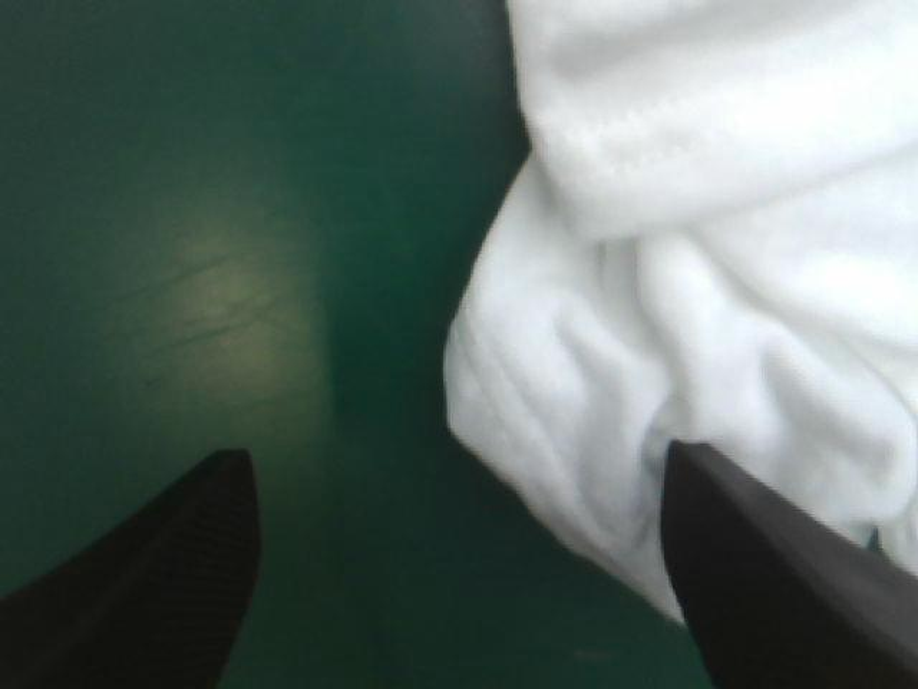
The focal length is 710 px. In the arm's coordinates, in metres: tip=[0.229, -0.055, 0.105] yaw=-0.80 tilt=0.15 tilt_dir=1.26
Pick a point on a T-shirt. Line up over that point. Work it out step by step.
T-shirt: pixel (689, 287)
Where the gripper would land: (468, 443)
Offset right in the picture ≈ 0.037 m
Offset up in the picture ≈ 0.034 m
Picture right, in the arm's axes = (cos(yaw), sin(yaw)) = (cos(-0.80), sin(-0.80)) = (0.697, -0.717)
Picture up, in the arm's axes = (-sin(yaw), cos(yaw)) = (0.717, 0.697)
Move = offset right · picture right + offset up · picture up = 0.037 · (0.697, -0.717) + 0.034 · (0.717, 0.697) = (0.050, -0.003) m
New position = tip + move = (0.229, -0.055) + (0.050, -0.003) = (0.279, -0.058) m
Distance to move = √(0.050² + (-0.003)²) = 0.050 m
Lined up to begin with (within 0.02 m)? 0.050 ≥ 0.02, so no
